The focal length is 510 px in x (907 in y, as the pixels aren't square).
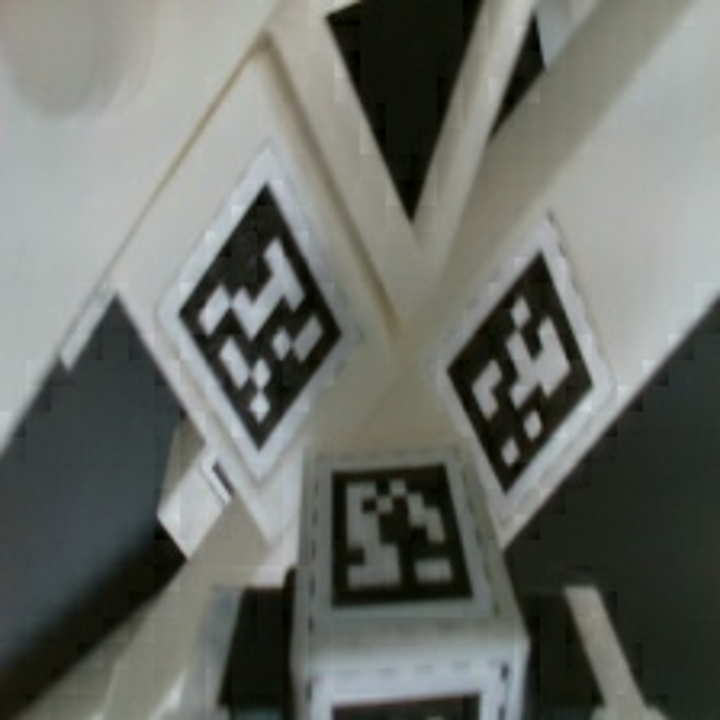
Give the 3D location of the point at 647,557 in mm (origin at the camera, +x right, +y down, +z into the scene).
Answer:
(119, 48, 215)

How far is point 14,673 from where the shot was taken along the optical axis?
213 millimetres

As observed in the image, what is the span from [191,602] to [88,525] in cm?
11.5

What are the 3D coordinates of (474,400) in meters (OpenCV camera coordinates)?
(0.020, 0.005, 0.092)

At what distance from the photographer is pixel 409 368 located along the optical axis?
90 mm

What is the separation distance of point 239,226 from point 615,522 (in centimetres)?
18.4

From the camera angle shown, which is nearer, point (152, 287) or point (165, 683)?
point (152, 287)

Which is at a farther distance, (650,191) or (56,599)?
(56,599)

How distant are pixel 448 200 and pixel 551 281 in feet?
0.065

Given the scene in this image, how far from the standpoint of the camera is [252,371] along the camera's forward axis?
3.44 inches

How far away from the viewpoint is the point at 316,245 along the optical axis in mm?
84

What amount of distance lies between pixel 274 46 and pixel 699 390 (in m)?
0.191

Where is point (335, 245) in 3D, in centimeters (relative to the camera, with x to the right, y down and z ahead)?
(-0.5, -1.0, 8.5)

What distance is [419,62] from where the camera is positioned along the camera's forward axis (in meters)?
0.171

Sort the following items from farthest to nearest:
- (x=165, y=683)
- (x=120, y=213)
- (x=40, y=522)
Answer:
(x=40, y=522)
(x=165, y=683)
(x=120, y=213)

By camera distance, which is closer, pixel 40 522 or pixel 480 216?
pixel 480 216

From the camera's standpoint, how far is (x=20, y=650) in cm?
21.1

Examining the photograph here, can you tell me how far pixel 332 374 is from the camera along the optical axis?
0.089 metres

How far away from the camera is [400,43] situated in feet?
0.554

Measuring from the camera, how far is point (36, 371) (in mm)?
82

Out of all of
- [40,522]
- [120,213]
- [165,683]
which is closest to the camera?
[120,213]

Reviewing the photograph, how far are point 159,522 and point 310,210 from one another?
0.492ft
